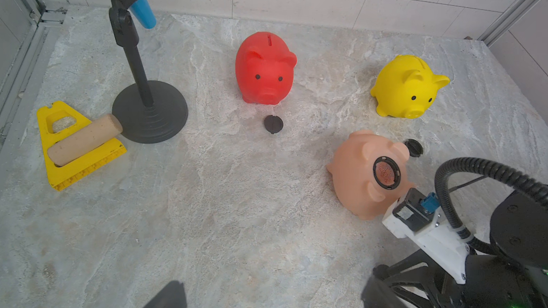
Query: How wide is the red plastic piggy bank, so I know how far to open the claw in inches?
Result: About 3.8 inches, judging by the image.
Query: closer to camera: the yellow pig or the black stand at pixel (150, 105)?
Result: Going with the black stand.
